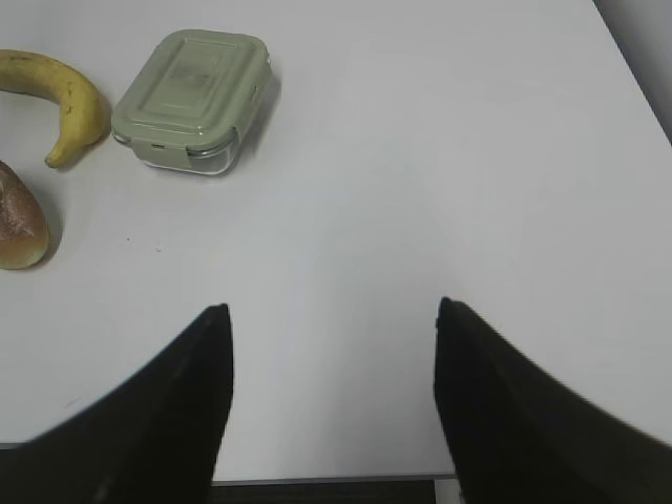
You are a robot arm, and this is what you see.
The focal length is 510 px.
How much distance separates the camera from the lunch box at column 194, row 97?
404 millimetres
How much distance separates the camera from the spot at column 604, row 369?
331 millimetres
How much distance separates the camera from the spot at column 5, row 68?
471 millimetres
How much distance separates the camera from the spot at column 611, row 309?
354 millimetres
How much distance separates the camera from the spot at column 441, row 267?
375 millimetres
